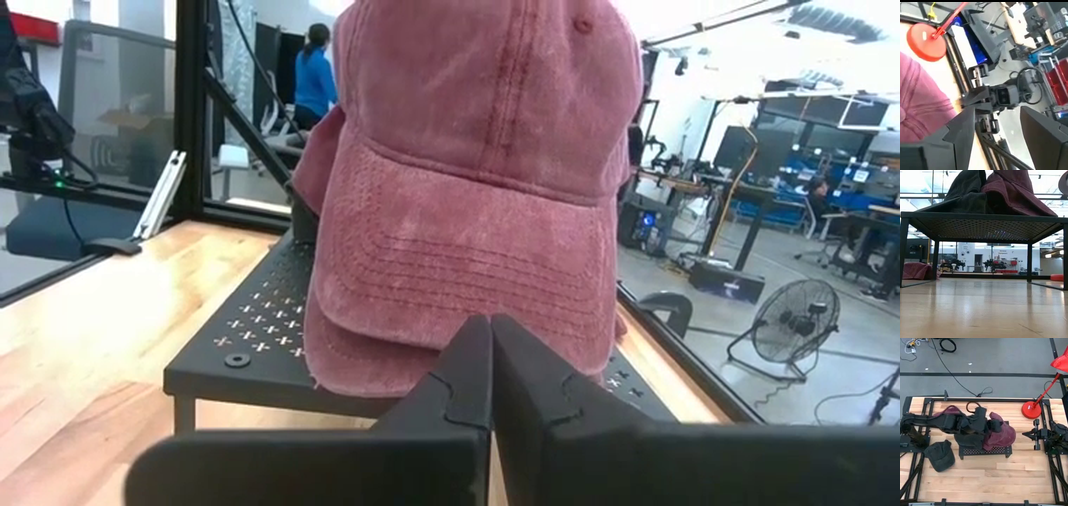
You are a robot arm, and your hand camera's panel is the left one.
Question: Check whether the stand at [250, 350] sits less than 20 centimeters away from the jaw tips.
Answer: yep

